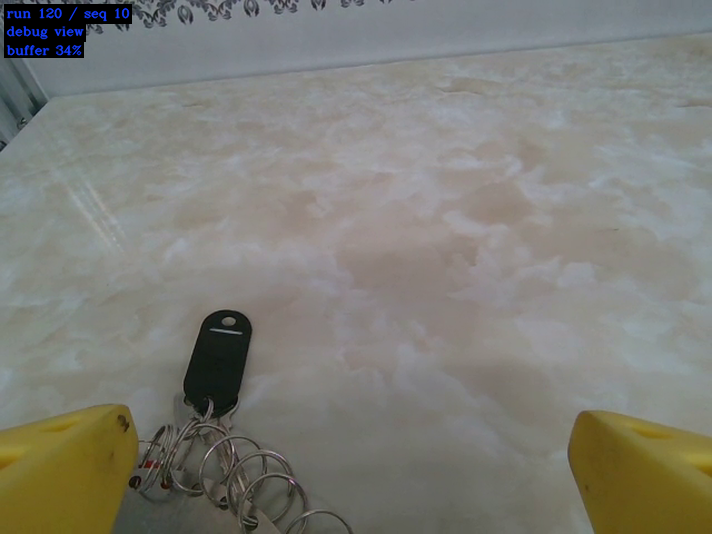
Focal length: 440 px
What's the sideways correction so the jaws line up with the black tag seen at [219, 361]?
For the black tag seen at [219, 361]: 55 mm to the left.
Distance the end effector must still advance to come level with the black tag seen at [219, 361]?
About 78 mm.
